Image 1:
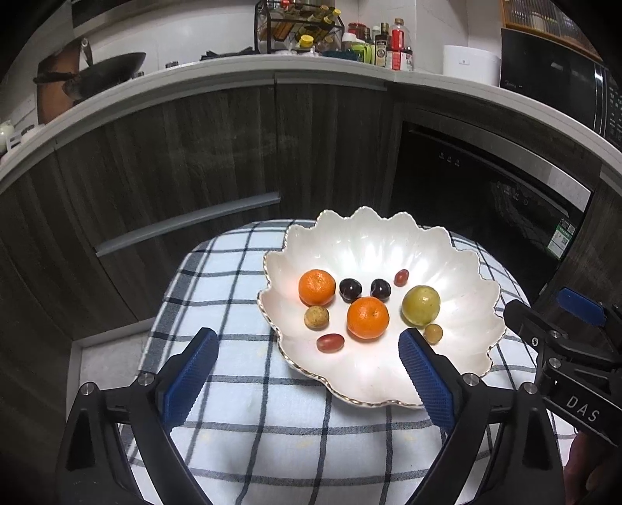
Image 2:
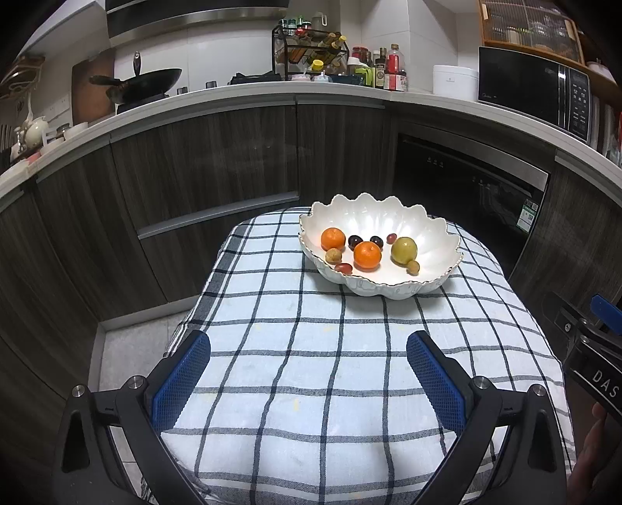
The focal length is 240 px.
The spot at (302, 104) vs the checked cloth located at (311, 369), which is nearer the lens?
The checked cloth located at (311, 369).
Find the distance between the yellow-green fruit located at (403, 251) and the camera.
~384 mm.
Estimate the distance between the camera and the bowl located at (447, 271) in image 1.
~301 mm.
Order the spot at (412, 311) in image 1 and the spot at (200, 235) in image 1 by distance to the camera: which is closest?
The spot at (412, 311) in image 1.
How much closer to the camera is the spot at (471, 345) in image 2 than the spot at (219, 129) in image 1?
219 mm.
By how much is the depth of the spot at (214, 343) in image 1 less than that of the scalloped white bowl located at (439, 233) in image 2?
308 mm.
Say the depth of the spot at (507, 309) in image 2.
~299 mm.
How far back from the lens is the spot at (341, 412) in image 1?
~198 mm.
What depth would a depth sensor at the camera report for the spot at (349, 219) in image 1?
~347 mm.
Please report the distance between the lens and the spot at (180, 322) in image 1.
~265 mm.
